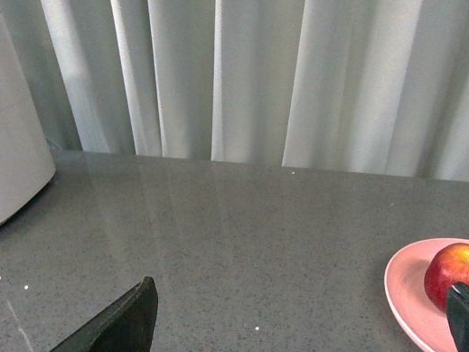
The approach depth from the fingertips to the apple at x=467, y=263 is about 219 mm.
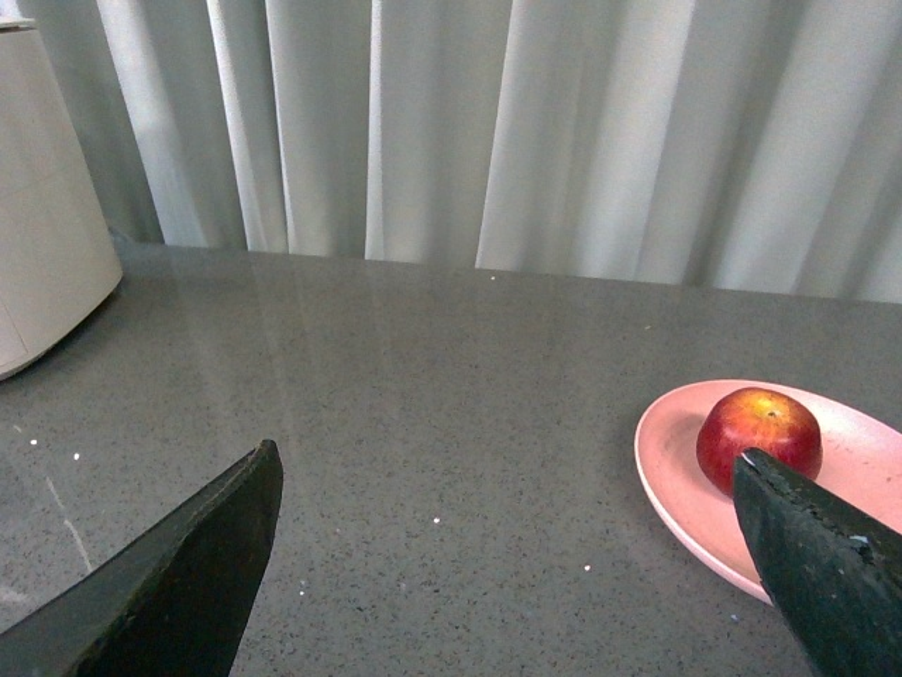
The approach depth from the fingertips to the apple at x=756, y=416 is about 224 mm.
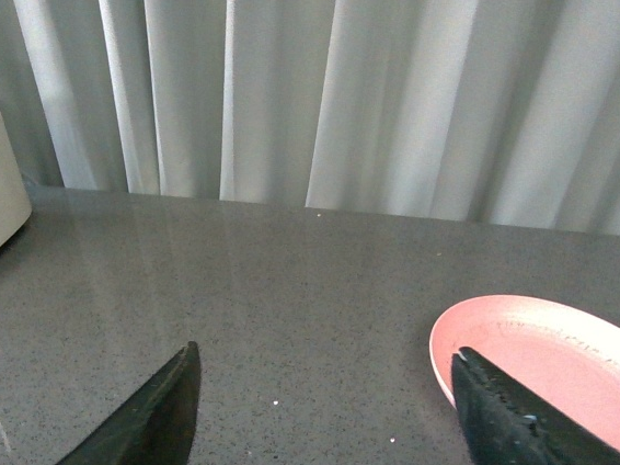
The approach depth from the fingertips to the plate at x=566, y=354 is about 257 mm.
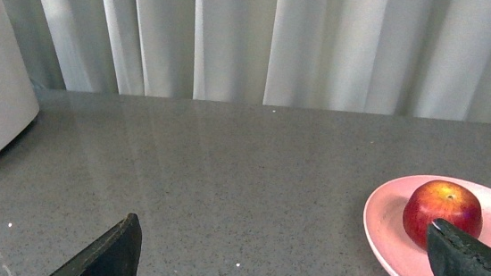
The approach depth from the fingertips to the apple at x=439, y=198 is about 224 mm.
